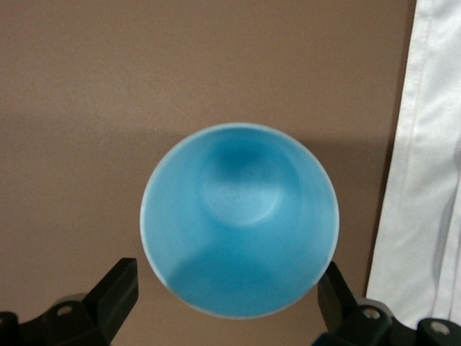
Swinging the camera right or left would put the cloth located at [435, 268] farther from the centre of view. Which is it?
left
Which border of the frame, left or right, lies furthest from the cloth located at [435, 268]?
left
